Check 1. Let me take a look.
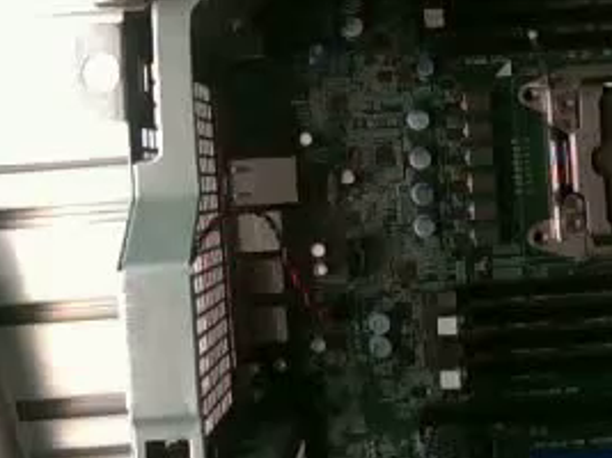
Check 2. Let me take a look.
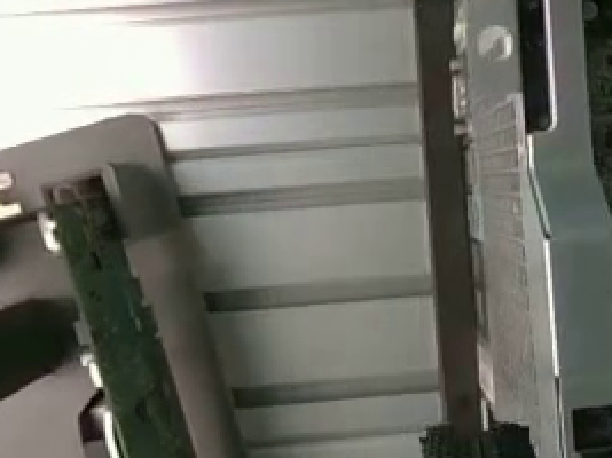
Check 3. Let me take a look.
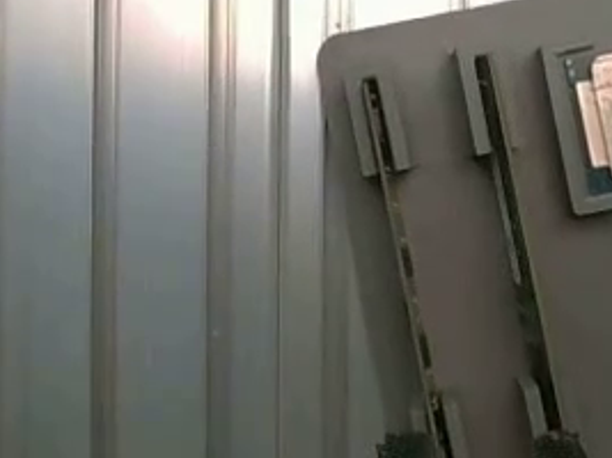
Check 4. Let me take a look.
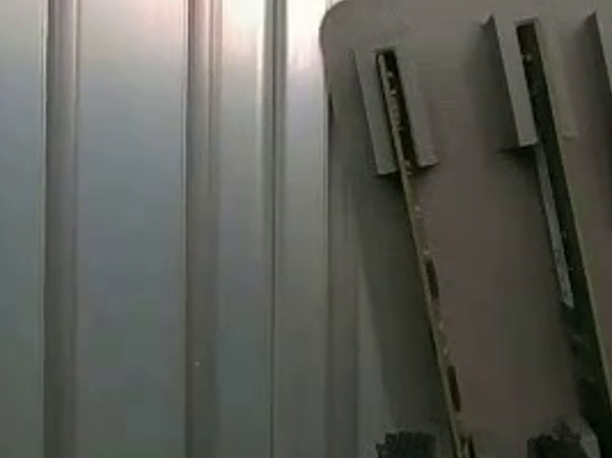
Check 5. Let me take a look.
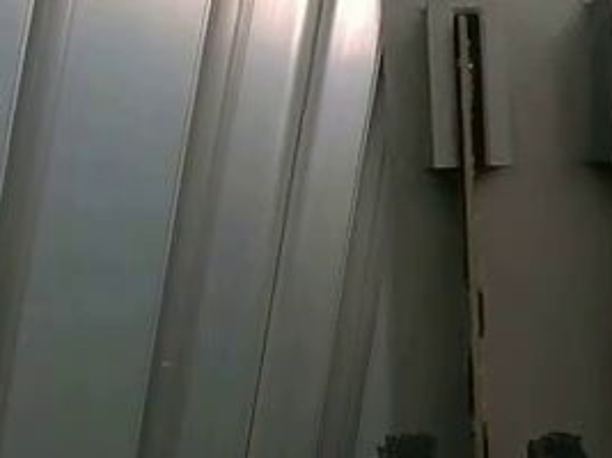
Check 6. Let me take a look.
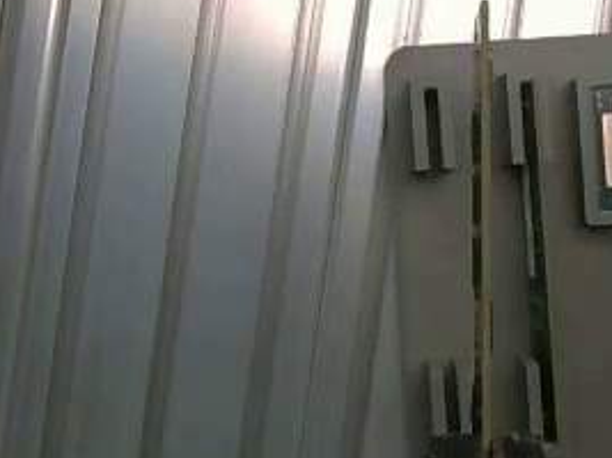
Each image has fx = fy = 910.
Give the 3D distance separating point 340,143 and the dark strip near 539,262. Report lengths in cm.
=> 9.3 centimeters.
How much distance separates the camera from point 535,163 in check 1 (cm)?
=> 34.4 centimeters.
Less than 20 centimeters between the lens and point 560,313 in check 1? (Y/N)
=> N.
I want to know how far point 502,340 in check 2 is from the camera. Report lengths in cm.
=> 28.0 centimeters.
